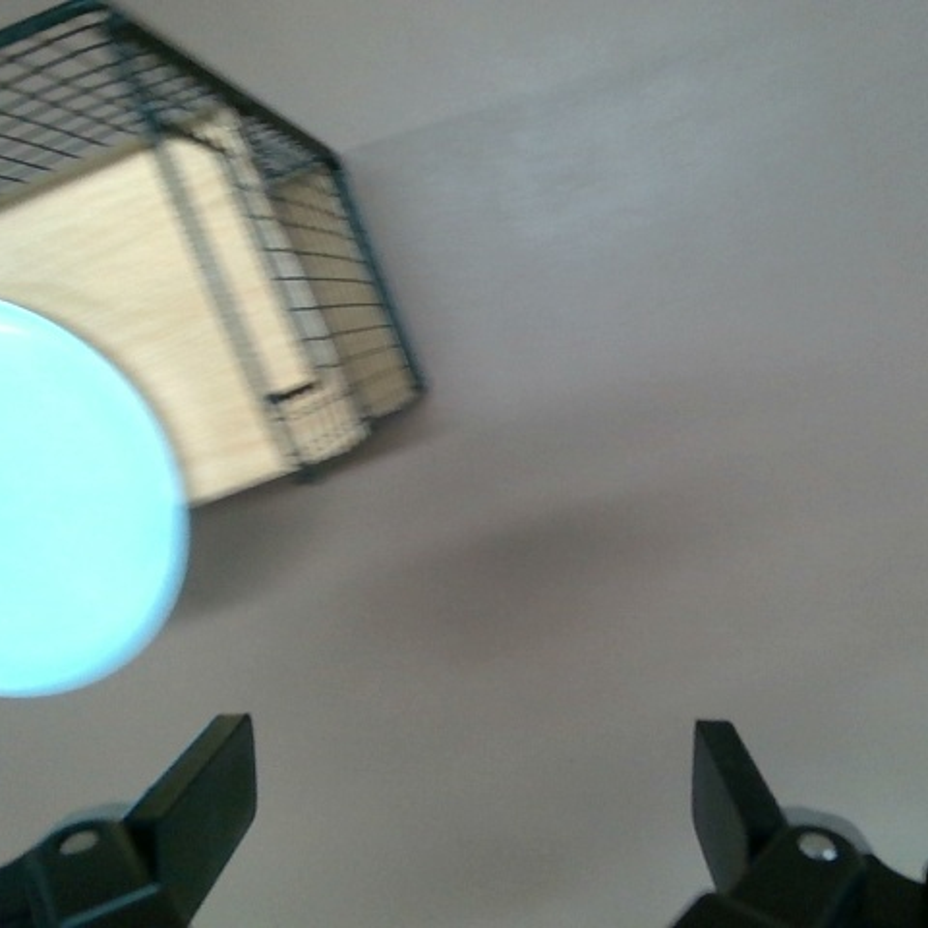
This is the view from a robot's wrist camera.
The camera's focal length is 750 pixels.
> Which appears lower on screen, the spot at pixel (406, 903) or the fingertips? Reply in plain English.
In the photo, the spot at pixel (406, 903) appears lower than the fingertips.
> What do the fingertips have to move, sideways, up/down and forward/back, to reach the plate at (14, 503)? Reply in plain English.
22.8 cm to the left, 2.1 cm up and 18.7 cm forward to get there.
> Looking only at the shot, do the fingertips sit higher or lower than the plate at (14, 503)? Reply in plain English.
The fingertips are lower in the shot.
